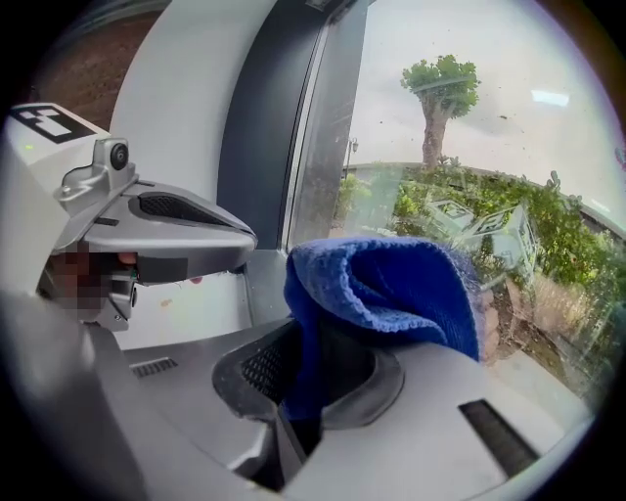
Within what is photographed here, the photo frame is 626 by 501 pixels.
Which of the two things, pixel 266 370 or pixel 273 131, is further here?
pixel 273 131

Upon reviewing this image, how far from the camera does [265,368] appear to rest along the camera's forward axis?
61 millimetres

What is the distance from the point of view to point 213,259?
73 mm

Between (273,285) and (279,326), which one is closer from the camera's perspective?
(279,326)

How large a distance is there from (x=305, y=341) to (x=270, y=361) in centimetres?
3.5

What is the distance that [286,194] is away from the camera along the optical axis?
0.257 m

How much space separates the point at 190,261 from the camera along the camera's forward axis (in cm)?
6.0

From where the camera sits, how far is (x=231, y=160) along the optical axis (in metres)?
0.203

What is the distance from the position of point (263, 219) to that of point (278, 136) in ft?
0.493

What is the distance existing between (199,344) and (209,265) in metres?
0.041

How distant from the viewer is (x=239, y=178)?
0.219 meters

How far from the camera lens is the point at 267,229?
0.275m

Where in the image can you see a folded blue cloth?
[386,289]

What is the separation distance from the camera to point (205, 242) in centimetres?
6.8

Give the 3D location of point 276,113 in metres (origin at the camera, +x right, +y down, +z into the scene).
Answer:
(-0.063, -0.220, 0.191)

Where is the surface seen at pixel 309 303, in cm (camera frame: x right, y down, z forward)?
(-0.3, 4.1, 9.6)

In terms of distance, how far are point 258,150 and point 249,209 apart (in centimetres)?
10.5

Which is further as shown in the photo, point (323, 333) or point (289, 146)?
point (289, 146)
